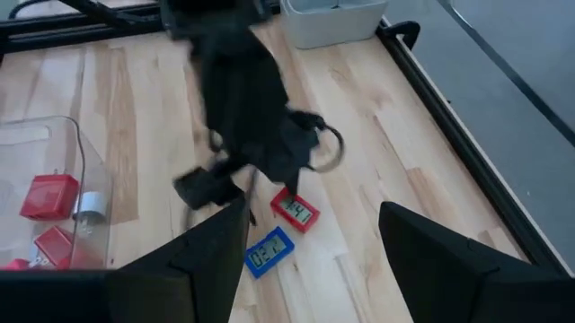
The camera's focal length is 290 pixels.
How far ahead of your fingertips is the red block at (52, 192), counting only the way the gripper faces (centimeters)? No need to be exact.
Roughly 25 cm.
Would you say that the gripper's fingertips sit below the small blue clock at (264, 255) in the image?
No.
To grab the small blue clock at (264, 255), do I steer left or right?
It's left for the small blue clock at (264, 255).
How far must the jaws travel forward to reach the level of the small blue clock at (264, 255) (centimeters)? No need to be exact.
20 cm along the approach axis.
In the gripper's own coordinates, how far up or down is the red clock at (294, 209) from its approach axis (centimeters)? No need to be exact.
The gripper should go 14 cm down.
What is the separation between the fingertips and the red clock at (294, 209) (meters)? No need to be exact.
About 0.29 m from the red clock at (294, 209).
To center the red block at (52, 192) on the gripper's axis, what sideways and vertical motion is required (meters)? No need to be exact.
Move 0.32 m left and 0.11 m down.
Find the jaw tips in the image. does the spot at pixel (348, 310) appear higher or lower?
The spot at pixel (348, 310) is lower in the image.
